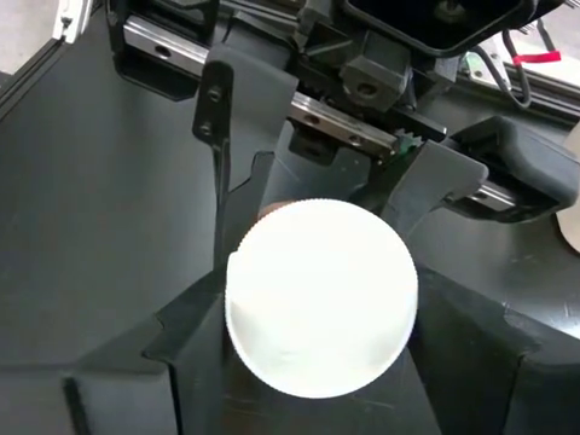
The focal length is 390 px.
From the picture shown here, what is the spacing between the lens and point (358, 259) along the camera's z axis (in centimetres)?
8.6

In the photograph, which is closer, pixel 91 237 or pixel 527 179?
pixel 527 179

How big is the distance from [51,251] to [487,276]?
311mm

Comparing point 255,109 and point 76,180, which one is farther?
point 76,180

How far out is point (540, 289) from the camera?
1.031 ft

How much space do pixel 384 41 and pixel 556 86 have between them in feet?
1.51

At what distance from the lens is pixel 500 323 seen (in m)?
0.07

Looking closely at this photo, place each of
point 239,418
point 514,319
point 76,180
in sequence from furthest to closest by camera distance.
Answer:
point 76,180
point 239,418
point 514,319

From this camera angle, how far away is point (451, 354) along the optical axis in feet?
0.26

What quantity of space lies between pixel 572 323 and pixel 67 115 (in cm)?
42.3

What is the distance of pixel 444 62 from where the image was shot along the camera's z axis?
142mm

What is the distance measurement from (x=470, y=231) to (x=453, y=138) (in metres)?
0.19

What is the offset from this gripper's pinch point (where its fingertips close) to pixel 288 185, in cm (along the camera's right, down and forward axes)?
(-1.1, -4.4, 20.6)

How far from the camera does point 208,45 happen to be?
0.473ft

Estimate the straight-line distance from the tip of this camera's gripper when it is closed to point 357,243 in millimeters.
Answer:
27

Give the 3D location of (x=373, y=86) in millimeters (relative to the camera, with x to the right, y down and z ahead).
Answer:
(29, -45, 136)

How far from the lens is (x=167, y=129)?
0.32 m

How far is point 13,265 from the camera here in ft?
0.76

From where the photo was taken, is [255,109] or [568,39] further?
[568,39]

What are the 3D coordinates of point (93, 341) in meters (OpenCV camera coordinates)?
(-0.109, 0.069, 0.218)

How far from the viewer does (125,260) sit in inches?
9.80

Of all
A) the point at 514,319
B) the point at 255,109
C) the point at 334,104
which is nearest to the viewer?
the point at 514,319

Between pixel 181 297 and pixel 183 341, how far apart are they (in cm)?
1.9

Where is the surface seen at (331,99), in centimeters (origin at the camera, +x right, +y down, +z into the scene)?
(1.6, -4.5, 15.0)

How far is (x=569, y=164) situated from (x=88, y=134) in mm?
304

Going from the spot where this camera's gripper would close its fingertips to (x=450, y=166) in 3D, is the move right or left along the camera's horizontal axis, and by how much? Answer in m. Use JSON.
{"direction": "right", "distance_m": 0.044}

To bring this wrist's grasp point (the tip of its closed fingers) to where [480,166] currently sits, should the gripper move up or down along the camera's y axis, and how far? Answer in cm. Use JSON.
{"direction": "up", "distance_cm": 3.5}
